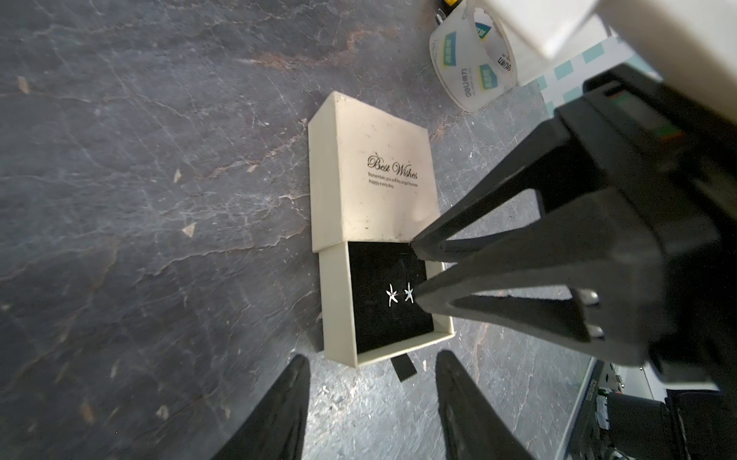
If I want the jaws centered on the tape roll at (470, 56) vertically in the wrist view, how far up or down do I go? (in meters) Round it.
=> up 0.11
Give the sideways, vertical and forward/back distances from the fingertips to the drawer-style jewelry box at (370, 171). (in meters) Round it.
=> left 0.00, then up 0.05, then forward 0.08
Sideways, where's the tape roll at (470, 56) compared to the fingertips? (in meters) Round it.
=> right 0.10
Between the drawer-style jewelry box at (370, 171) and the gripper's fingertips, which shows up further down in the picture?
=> the gripper's fingertips
